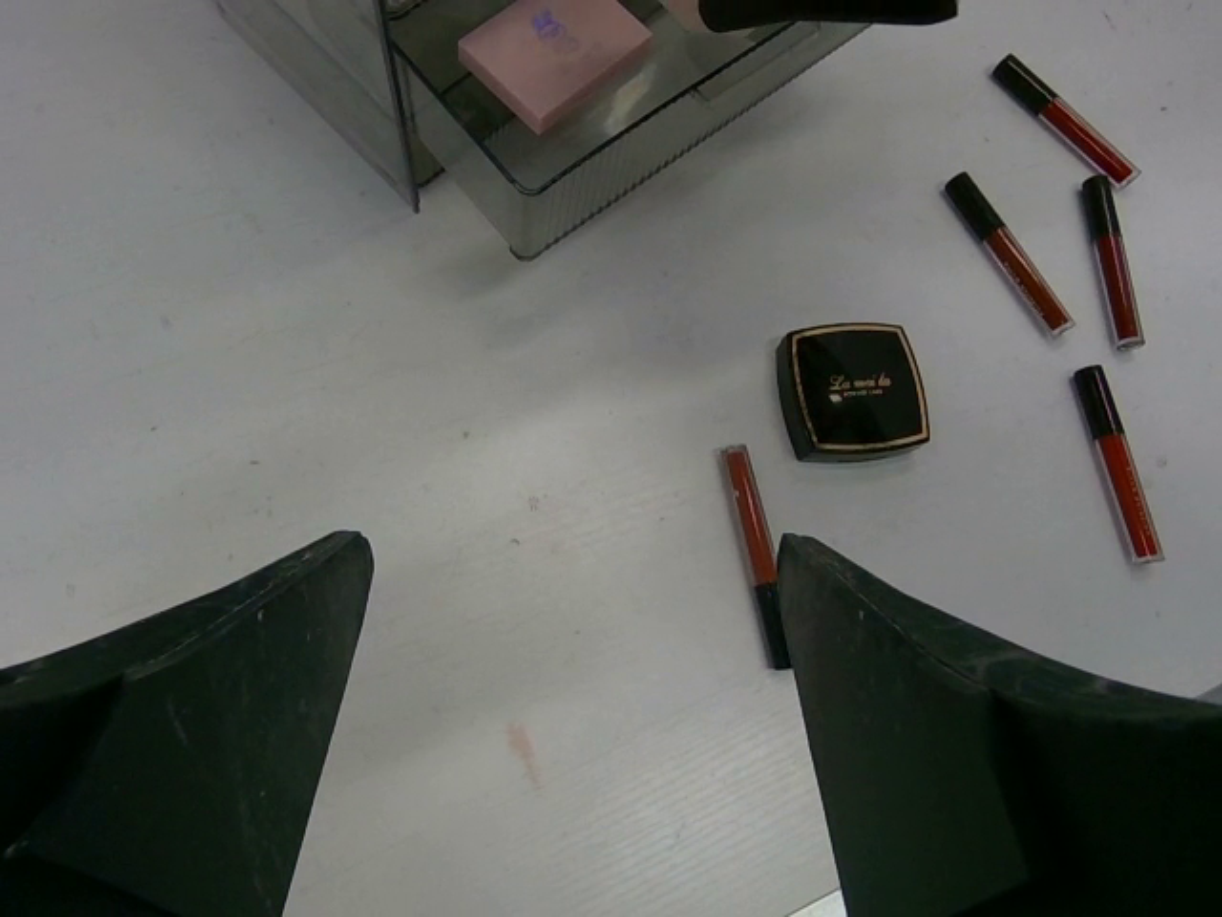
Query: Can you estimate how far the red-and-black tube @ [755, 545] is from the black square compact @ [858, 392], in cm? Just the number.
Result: 9.0
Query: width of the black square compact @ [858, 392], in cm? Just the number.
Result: 7.1
